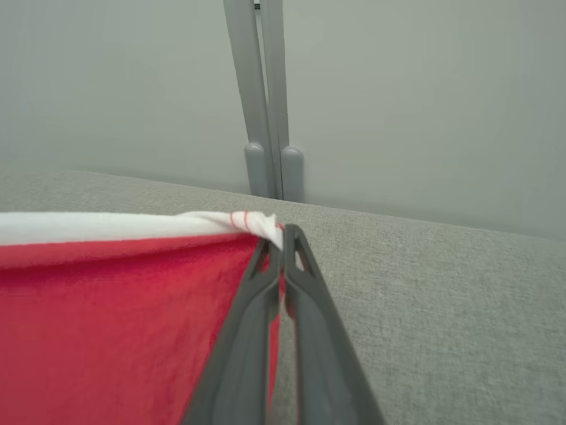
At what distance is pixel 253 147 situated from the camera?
50.7cm

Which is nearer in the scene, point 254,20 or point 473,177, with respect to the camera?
point 254,20

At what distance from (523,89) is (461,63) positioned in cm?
8.1

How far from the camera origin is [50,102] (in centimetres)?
54.3

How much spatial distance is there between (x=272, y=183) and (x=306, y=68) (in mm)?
216

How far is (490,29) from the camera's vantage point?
31.3 cm

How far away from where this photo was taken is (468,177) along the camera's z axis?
446 mm

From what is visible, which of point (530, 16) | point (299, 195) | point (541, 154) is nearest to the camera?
point (530, 16)

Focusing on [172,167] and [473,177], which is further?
[172,167]

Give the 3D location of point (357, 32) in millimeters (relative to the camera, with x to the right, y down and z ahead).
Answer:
(90, -217, 348)

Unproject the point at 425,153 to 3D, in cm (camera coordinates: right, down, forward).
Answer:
(21.2, -8.7, 43.5)

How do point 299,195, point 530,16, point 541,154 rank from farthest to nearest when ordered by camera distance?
point 299,195, point 541,154, point 530,16

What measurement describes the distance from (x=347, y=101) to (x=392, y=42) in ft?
0.29

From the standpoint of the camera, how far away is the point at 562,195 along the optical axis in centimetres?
42.6

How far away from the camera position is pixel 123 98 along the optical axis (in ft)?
1.64

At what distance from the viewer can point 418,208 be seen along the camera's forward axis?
0.51 m

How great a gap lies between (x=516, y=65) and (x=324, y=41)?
0.22 meters

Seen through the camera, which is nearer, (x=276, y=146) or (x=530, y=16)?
(x=530, y=16)

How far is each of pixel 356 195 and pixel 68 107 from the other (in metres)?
0.58

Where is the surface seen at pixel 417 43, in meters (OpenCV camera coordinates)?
(0.158, -0.199, 0.340)

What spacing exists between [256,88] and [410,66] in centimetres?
21.0

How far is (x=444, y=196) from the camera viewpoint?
47.9 centimetres

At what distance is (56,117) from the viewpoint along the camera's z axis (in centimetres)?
56.8
